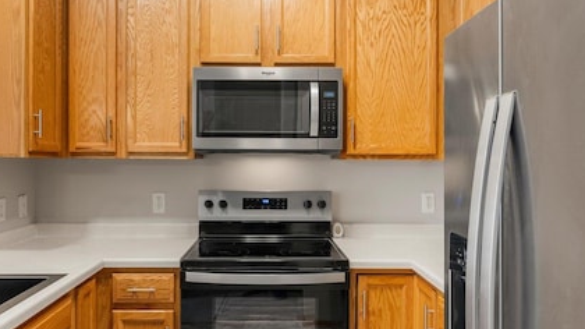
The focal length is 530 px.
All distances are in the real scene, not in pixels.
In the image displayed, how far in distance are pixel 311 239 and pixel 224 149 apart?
2.25 feet

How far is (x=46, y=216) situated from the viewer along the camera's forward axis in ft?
9.44

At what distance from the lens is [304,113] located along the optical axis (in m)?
2.51

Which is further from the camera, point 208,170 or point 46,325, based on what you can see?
point 208,170

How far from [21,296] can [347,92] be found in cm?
166

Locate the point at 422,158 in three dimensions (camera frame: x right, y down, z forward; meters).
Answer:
(0.64, -0.03, 2.63)

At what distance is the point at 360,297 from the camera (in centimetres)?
226

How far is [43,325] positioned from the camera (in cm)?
162

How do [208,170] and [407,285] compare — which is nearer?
[407,285]

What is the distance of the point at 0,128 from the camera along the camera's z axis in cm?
212

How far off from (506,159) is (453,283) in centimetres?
44

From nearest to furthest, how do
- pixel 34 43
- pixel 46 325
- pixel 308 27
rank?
pixel 46 325
pixel 34 43
pixel 308 27

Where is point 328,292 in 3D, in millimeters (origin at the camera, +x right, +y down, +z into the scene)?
(147, 532, 2235)

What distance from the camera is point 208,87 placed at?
98.2 inches

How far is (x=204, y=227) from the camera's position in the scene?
279 centimetres

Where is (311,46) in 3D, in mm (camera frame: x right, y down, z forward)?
(90, -574, 2588)

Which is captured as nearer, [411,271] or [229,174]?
[411,271]

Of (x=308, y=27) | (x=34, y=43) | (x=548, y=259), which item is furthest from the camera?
(x=308, y=27)

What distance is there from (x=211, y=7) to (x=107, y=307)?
146 centimetres

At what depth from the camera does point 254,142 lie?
250 cm

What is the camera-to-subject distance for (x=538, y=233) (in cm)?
83

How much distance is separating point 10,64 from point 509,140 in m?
1.99

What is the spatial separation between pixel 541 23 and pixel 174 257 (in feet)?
6.02
